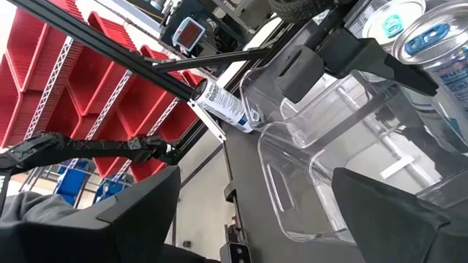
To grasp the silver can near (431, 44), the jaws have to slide right.
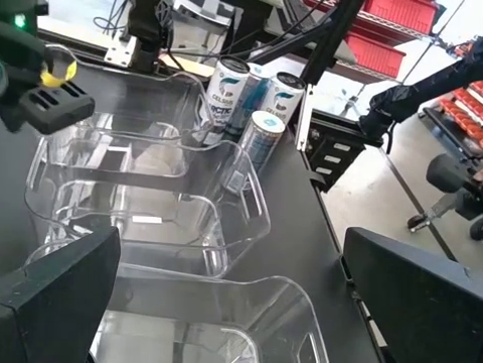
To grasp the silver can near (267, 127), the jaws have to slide right.
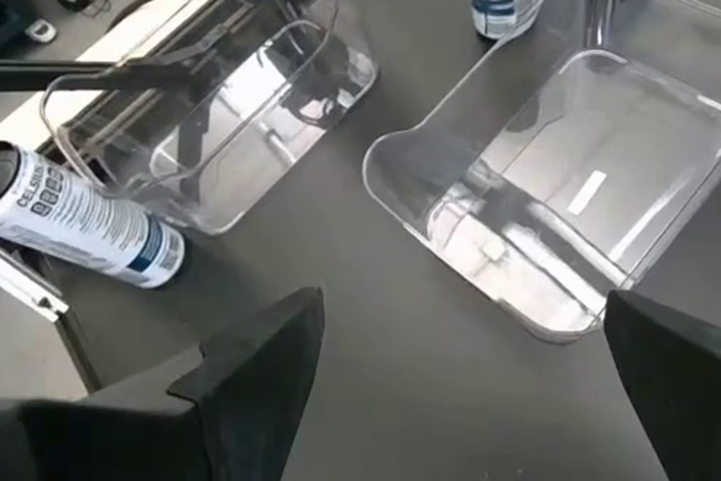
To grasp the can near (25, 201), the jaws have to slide left.
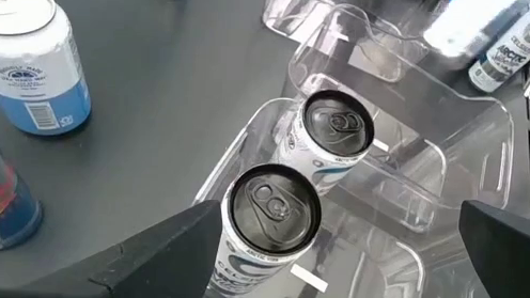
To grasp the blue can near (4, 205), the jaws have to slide left.
